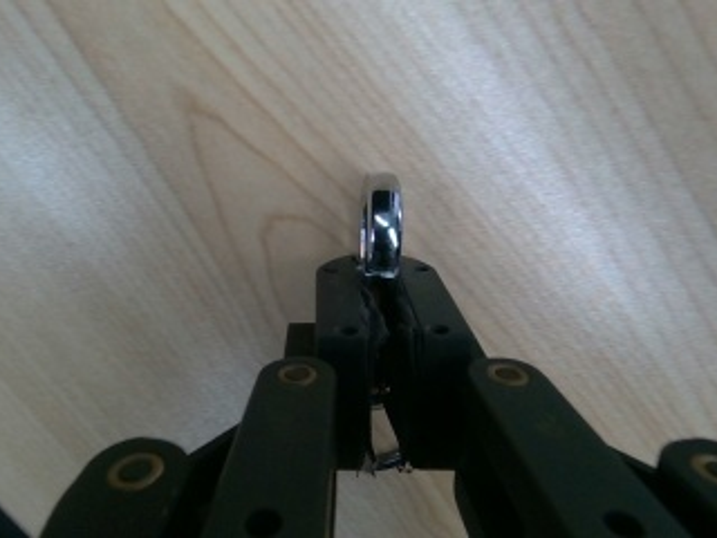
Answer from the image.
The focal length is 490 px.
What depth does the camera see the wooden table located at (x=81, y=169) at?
It's roughly 10.2cm from the lens.
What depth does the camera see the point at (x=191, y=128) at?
It's roughly 10.1cm from the lens.
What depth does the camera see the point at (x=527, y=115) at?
It's roughly 10.4cm from the lens.
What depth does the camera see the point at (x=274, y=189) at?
It's roughly 10.4cm from the lens.
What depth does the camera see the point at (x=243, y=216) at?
It's roughly 10.5cm from the lens.
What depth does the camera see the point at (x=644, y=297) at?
It's roughly 11.4cm from the lens.
